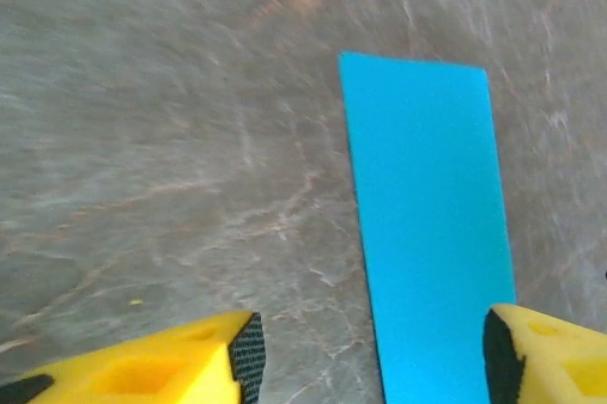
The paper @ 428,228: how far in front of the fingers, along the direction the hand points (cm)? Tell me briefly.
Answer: Looking down the gripper's axis, the fingertips are behind the paper @ 428,228 by 11.0cm.
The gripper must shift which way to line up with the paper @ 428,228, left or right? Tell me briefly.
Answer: Relative to the gripper, the paper @ 428,228 is on the right.
